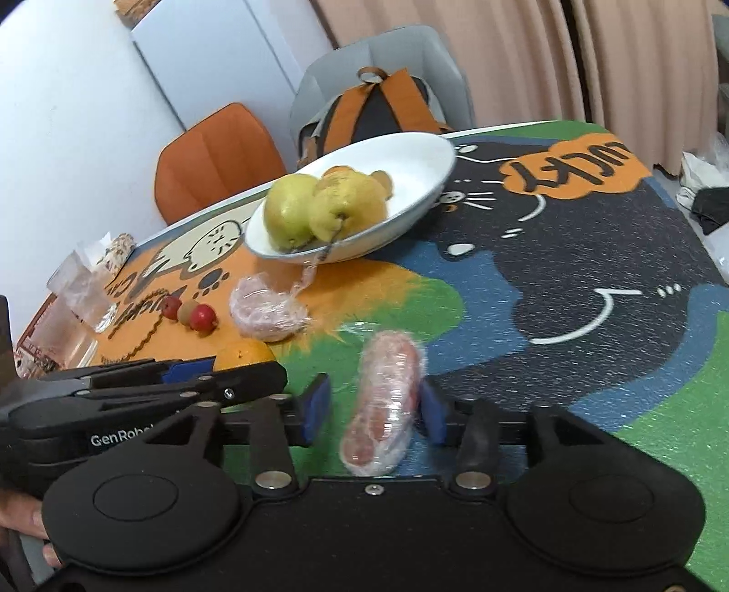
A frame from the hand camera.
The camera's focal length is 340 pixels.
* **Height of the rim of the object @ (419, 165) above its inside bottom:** 0.034m
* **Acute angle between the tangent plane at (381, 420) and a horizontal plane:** 15°
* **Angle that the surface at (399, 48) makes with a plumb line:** 32°
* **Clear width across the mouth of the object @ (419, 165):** 0.192m
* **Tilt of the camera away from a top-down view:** 50°
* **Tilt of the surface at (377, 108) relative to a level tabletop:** 34°
